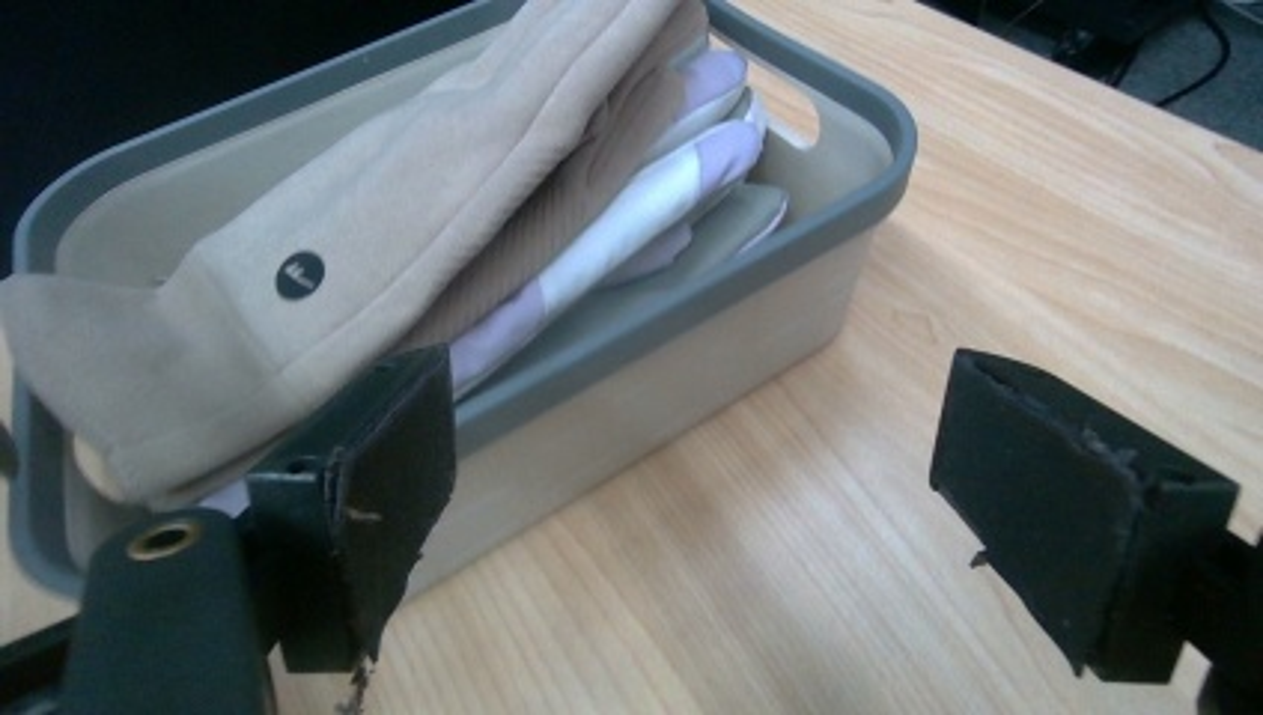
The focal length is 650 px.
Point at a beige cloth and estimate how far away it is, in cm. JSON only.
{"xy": [183, 367], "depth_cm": 17.0}
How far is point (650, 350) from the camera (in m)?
0.174
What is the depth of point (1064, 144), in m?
0.314
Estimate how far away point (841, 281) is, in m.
0.221
